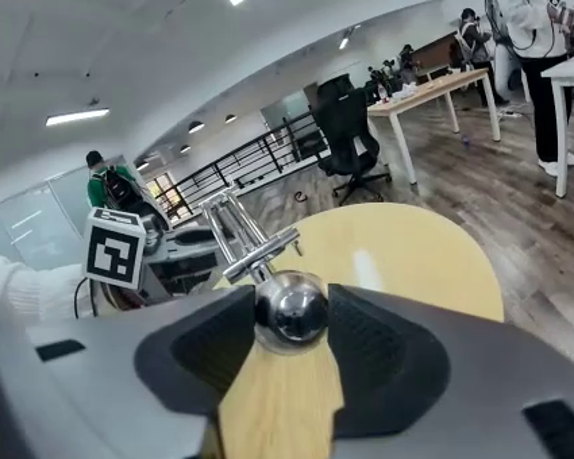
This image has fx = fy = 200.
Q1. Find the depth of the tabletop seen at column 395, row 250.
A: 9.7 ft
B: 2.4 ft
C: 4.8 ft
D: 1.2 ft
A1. D

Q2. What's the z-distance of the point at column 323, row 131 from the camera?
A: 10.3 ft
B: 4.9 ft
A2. B

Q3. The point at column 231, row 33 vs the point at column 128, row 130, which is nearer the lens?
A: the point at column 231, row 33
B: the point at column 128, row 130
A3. A

